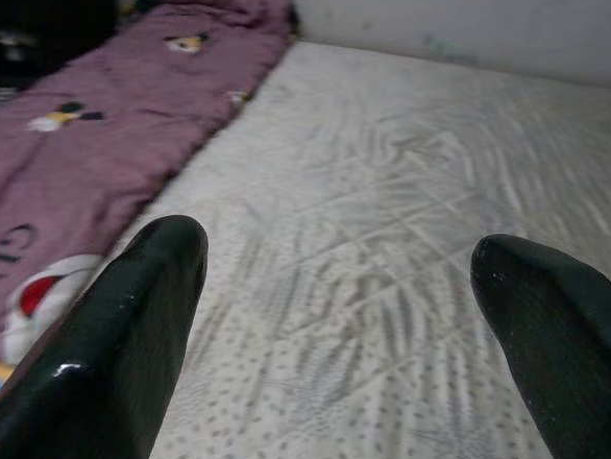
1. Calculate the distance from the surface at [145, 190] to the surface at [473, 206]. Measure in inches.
20.6 in
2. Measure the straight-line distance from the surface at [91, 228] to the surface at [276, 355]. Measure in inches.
11.8 in
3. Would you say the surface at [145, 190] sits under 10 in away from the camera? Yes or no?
no
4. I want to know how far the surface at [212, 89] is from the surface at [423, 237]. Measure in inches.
21.7 in
